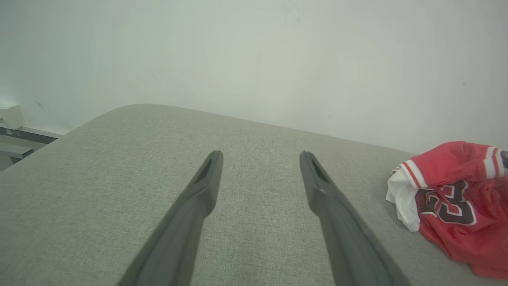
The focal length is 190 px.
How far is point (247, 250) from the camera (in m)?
0.191
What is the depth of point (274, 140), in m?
0.386
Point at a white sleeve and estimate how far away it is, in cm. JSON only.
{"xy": [401, 194], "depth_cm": 25.1}
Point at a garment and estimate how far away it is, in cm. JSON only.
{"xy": [447, 194], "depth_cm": 23.6}
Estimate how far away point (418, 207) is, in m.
0.251
